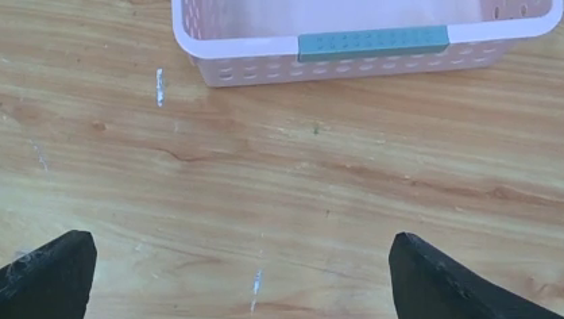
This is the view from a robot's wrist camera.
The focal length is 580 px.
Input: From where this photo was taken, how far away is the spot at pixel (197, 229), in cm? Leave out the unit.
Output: 36.3
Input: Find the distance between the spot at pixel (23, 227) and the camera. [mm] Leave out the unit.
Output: 360
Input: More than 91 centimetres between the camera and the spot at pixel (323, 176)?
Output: no
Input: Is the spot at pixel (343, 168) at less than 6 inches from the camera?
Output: no
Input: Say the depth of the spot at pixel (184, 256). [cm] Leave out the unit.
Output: 35.9
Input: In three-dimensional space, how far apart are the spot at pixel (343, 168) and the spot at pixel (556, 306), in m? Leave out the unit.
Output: 0.155
